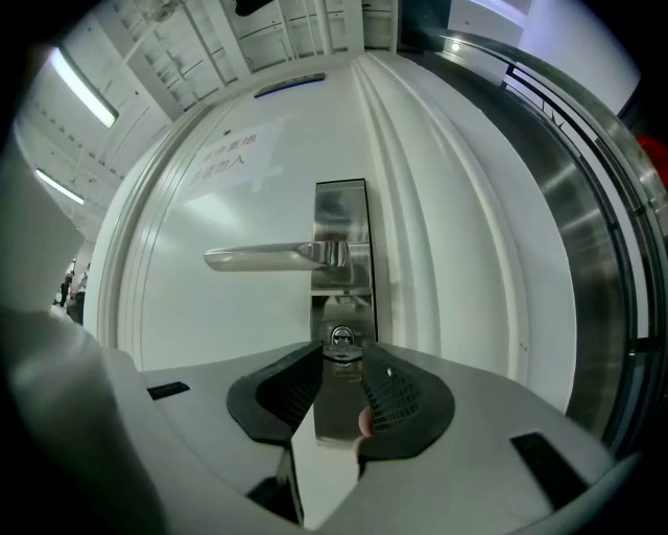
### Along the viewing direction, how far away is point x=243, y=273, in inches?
7.5 in

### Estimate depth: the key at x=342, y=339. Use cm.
14.3 cm

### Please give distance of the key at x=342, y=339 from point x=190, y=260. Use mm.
275 mm

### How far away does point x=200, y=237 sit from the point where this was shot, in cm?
22.1 cm

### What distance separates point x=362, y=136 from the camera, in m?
0.231 m

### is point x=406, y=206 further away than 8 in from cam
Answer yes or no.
no

